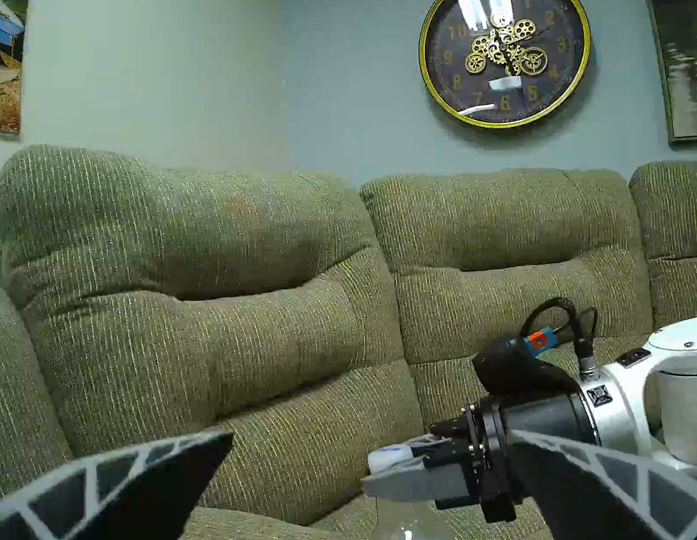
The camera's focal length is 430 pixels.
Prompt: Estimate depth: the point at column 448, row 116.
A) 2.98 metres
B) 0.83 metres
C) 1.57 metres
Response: C

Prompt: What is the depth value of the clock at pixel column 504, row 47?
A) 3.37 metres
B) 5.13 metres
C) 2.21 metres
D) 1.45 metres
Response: D

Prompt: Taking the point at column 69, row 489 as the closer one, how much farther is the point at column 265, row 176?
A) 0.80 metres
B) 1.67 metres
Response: A

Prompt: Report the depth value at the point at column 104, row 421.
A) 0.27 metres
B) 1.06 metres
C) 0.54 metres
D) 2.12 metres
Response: C

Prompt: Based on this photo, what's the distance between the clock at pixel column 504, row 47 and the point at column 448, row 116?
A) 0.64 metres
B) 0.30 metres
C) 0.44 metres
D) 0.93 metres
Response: B

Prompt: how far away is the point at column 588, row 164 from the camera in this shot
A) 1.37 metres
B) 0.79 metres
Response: A

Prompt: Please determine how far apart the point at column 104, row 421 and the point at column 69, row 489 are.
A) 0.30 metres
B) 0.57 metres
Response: B

